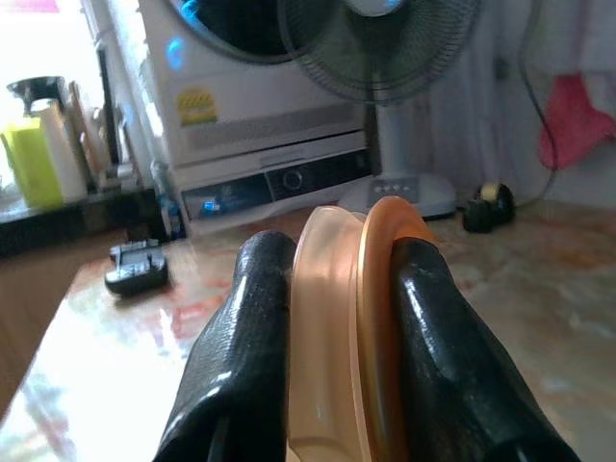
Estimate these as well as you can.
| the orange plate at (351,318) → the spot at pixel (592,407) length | 294 millimeters |
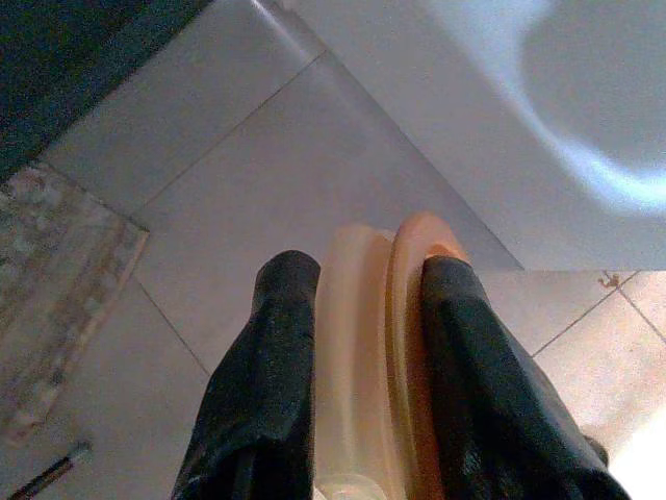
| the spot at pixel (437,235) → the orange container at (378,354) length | 44 millimeters |
